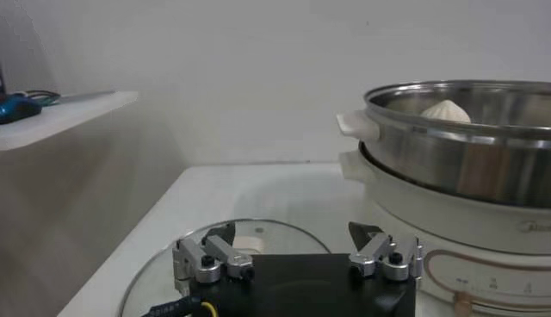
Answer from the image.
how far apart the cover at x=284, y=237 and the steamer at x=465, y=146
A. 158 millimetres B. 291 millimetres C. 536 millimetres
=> B
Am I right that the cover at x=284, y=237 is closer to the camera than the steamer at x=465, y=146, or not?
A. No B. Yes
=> A
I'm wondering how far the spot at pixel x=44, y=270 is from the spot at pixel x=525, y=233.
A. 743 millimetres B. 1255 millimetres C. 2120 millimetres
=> B
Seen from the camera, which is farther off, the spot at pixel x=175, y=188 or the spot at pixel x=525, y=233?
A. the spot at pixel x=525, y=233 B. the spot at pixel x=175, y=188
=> B
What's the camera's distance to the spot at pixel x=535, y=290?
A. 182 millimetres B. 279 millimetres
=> B
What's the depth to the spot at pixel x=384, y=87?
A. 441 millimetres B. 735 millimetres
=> A
